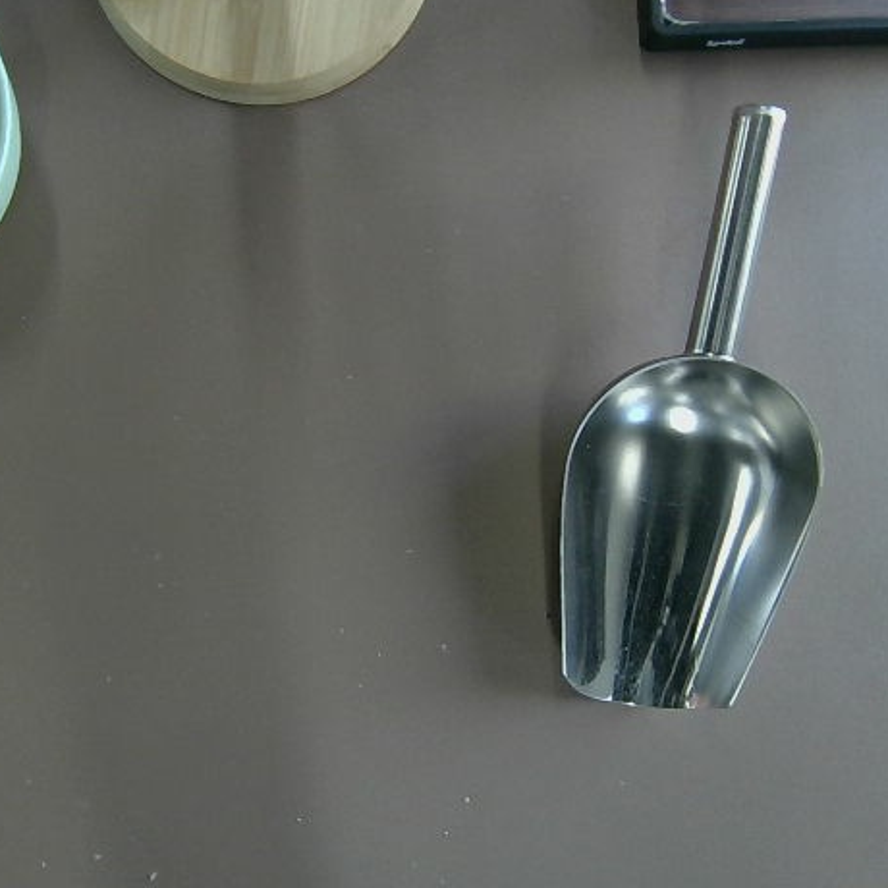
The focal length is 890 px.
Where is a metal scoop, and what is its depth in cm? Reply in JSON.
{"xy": [693, 458], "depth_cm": 35.1}
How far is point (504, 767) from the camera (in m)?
0.370
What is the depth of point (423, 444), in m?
0.374
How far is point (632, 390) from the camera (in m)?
0.334
